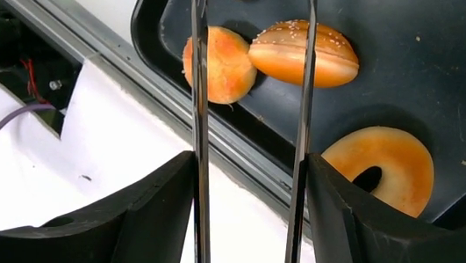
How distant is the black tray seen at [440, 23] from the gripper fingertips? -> 18.9 cm away.
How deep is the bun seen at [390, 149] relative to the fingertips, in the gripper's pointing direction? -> Estimated 6.4 cm.
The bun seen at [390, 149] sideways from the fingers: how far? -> Close to 10.0 cm to the right.
